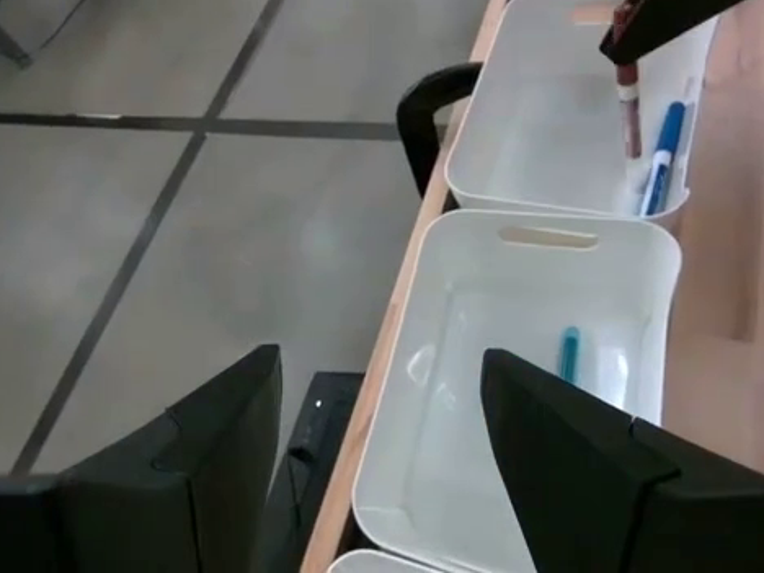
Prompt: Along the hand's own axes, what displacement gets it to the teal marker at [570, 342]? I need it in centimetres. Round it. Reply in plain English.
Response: The TCP reaches the teal marker at [570, 342] after a tool-frame translation of 13 centimeters to the right, 9 centimeters down and 20 centimeters forward.

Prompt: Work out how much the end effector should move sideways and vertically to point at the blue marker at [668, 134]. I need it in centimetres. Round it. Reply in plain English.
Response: 22 centimeters to the right and 3 centimeters up in the end effector's frame.

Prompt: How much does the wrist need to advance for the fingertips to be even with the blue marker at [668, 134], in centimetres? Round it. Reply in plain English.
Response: 29 centimeters ahead.

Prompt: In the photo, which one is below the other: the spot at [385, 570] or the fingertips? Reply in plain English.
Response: The spot at [385, 570] appears below the fingertips in the photo.

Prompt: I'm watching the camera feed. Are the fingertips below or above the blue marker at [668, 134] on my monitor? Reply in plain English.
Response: The fingertips appear below the blue marker at [668, 134] in the image.

